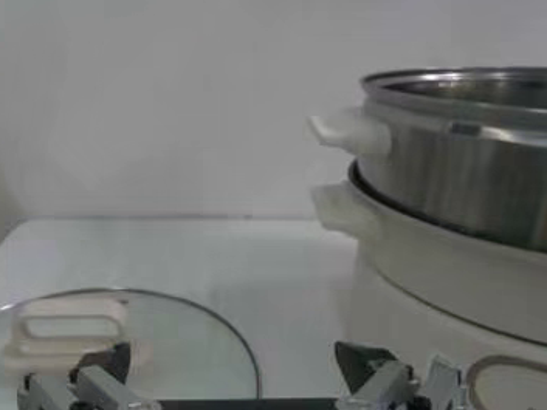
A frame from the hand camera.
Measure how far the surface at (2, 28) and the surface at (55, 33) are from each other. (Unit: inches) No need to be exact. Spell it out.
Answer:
three inches
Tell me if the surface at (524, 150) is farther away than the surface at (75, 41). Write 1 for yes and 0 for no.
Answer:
0
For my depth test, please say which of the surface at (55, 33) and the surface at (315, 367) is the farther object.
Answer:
the surface at (55, 33)
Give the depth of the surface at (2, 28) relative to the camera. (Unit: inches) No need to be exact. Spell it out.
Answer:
twenty-four inches
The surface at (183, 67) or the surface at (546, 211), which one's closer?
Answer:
the surface at (546, 211)
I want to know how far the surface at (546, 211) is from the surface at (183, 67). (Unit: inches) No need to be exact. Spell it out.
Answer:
nineteen inches
